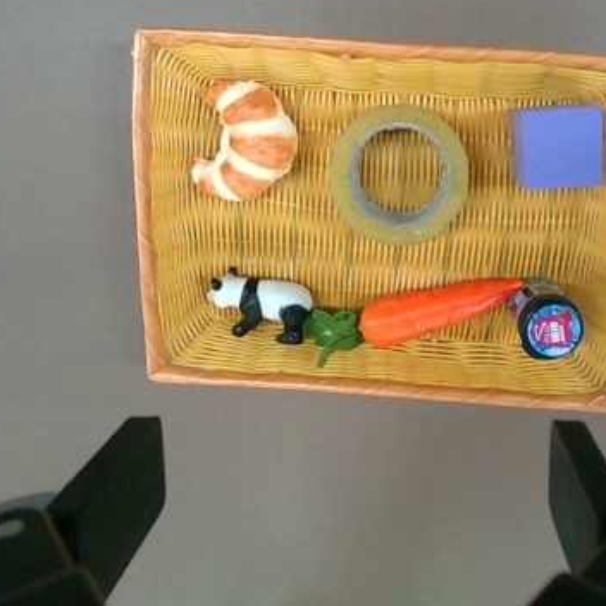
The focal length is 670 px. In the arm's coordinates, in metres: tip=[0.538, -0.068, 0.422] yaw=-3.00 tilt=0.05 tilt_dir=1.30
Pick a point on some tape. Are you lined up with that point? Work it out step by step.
Tape: at (386, 226)
Going straight down, the gripper lands at: (395, 221)
Offset right in the image ≈ -0.007 m
Offset up in the image ≈ -0.002 m
Image right, in the arm's axes = (cos(yaw), sin(yaw)) = (cos(-3.00), sin(-3.00)) = (-0.990, -0.141)
Image up, in the arm's axes = (-sin(yaw), cos(yaw)) = (0.141, -0.990)
Move = offset right × image right + offset up × image up = -0.007 × (-0.990, -0.141) + (-0.002) × (0.141, -0.990) = (0.007, 0.003) m
New position = tip + move = (0.538, -0.068) + (0.007, 0.003) = (0.545, -0.065) m
Length of the move = √(0.007² + 0.003²) = 0.008 m
Lined up (within 0.02 m)? 0.008 < 0.02, so yes
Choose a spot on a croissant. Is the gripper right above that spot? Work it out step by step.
Croissant: at (257, 150)
Going straight down, the gripper lands at: (395, 221)
Offset right in the image ≈ -0.107 m
Offset up in the image ≈ 0.061 m
Image right, in the arm's axes = (cos(yaw), sin(yaw)) = (cos(-3.00), sin(-3.00)) = (-0.990, -0.141)
Image up, in the arm's axes = (-sin(yaw), cos(yaw)) = (0.141, -0.990)
Move = offset right × image right + offset up × image up = -0.107 × (-0.990, -0.141) + 0.061 × (0.141, -0.990) = (0.115, -0.045) m
New position = tip + move = (0.538, -0.068) + (0.115, -0.045) = (0.653, -0.113) m
Length of the move = √(0.115² + (-0.045)²) = 0.123 m
Lined up (within 0.02 m)? 0.123 ≥ 0.02, so no
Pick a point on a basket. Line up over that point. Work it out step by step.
Basket: at (574, 236)
Going straight down, the gripper lands at: (395, 221)
Offset right in the image ≈ 0.152 m
Offset up in the image ≈ -0.022 m
Image right, in the arm's axes = (cos(yaw), sin(yaw)) = (cos(-3.00), sin(-3.00)) = (-0.990, -0.141)
Image up, in the arm's axes = (-sin(yaw), cos(yaw)) = (0.141, -0.990)
Move = offset right × image right + offset up × image up = 0.152 × (-0.990, -0.141) + (-0.022) × (0.141, -0.990) = (-0.154, 0.000) m
New position = tip + move = (0.538, -0.068) + (-0.154, 0.000) = (0.384, -0.068) m
Length of the move = √((-0.154)² + 0.000²) = 0.154 m
Lined up to begin with (within 0.02 m)? 0.154 ≥ 0.02, so no
